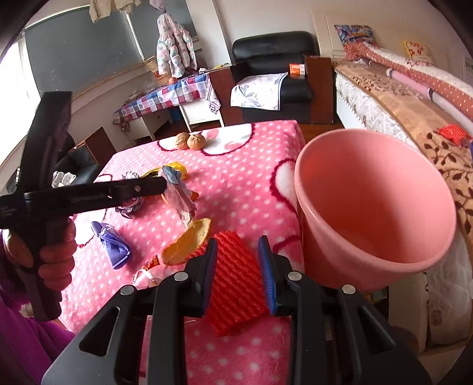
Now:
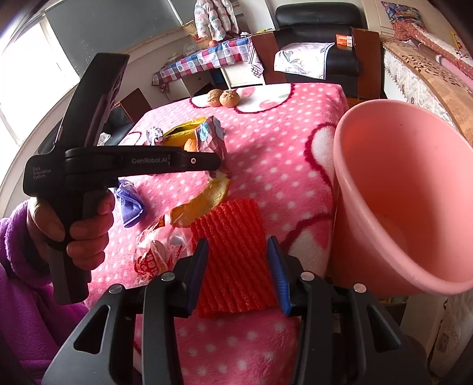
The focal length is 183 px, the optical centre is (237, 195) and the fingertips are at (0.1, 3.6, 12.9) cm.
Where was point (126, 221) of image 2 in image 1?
[115, 264]
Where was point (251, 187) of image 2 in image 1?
[228, 222]
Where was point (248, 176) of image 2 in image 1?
[224, 214]
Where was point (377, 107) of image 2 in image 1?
[331, 138]
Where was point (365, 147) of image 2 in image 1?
[323, 174]
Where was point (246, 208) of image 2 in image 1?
[232, 237]
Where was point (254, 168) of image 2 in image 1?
[228, 206]
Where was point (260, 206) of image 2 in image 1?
[240, 237]
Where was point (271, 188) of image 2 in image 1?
[246, 221]
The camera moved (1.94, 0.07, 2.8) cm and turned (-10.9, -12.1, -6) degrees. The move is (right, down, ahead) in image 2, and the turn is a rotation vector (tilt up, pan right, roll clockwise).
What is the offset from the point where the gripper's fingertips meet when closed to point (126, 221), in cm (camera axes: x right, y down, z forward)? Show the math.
Same point in image 1: (115, 264)
Lens distortion: too large to triangulate
Depth by eye ≈ 19.5 cm
Right of the camera ≈ -13.8 cm
Down from the camera ≈ 3.3 cm
From the fingertips = (right, down, depth) - fingertips = (-13.8, 3.3, 19.5) - (0.1, 3.6, 12.9) = (-13.9, -0.3, 6.6) cm
Between the fingers? no
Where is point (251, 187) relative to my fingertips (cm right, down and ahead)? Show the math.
Same point in image 1: (228, 222)
Lens distortion: small
Corrected for the turn = (228, 222) rotated by (10.9, 12.1, 6) degrees = (266, 188)
Shift in x = 266 - 251 = 15 px
Pixels from centre = 266 - 237 = 29 px
Depth = (focal length · move right - pixels from centre · move ahead) / shift = (183 · 1.94 - 29 · 2.8) / 15 = (355.02 - 81.2) / 15 = 273.82 / 15 = 18.3 cm
Right of the camera = (x - centre x) · depth / focal length = (251 - 237) · 18.3 / 183 = 1.4 cm
Down from the camera = (y - centre y) · depth / focal length = (187 - 195) · 18.3 / 183 = -0.8 cm
From the fingertips = (right, down, depth) - fingertips = (1.4, -0.8, 18.3) - (0.1, 3.6, 12.9) = (1.3, -4.4, 5.4) cm
Between the fingers? no
